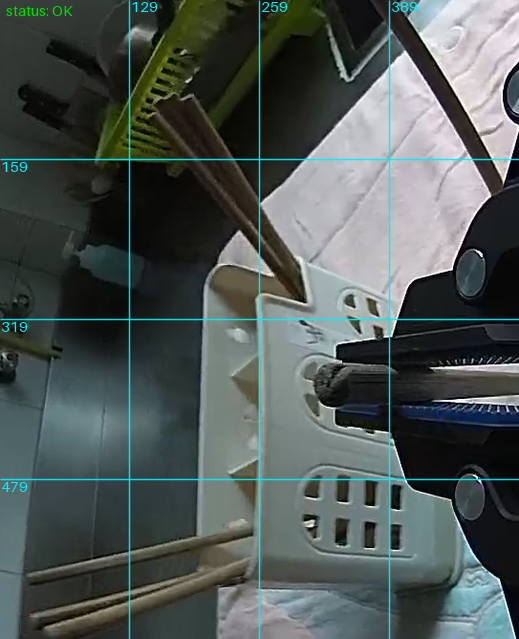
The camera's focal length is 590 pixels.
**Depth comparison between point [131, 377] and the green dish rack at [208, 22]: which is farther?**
point [131, 377]

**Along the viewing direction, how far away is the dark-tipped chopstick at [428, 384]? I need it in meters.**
approximately 0.111 meters

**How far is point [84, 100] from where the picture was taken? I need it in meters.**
approximately 1.153 meters

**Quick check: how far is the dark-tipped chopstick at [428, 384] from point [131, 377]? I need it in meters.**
approximately 0.965 meters

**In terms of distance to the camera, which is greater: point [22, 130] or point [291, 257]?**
point [22, 130]

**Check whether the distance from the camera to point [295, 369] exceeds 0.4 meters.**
no

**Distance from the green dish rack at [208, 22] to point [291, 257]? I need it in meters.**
approximately 0.511 meters

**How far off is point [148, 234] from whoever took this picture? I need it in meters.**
approximately 1.185 meters

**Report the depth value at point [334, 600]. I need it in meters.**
approximately 0.396 meters

